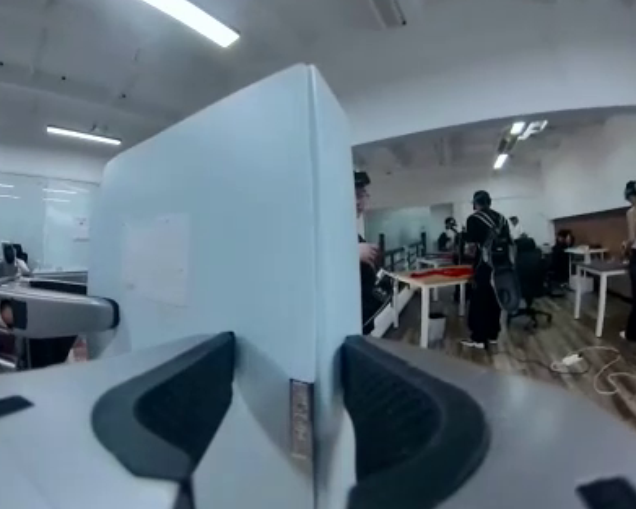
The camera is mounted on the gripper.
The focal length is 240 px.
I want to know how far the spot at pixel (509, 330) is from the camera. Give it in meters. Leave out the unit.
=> 2.731
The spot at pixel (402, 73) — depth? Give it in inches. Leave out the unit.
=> 77.4
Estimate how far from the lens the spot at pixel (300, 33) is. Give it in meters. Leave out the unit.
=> 2.115
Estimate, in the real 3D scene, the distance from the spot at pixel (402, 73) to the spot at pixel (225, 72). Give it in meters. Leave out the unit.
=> 2.403
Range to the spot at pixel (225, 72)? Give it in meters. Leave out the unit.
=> 2.678
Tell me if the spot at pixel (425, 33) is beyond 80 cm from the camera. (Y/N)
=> Y
